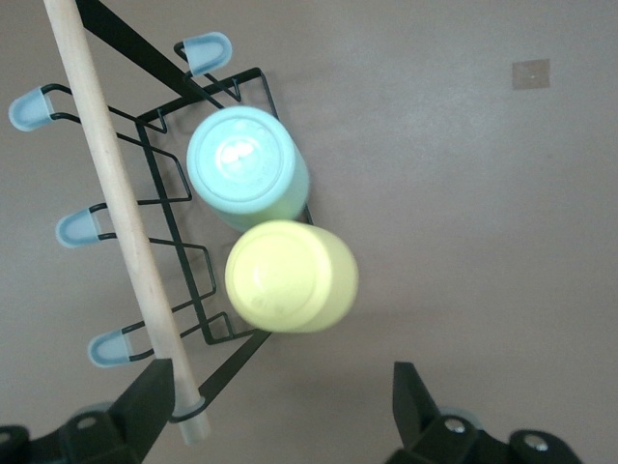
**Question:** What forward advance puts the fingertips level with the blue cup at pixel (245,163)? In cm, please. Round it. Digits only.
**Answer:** 4

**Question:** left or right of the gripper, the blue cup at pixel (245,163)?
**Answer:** left

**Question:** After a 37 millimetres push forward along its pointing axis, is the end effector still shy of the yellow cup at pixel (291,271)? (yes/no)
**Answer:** no

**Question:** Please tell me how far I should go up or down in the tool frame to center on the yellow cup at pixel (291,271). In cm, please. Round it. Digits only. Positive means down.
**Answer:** -4

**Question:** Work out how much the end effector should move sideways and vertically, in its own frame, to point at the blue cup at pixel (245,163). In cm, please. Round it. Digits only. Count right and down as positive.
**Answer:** [-2, -9]

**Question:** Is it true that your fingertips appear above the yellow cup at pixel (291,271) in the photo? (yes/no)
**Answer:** no

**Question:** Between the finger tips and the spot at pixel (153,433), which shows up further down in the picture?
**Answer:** the spot at pixel (153,433)

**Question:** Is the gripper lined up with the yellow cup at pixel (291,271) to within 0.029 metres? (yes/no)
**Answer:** no

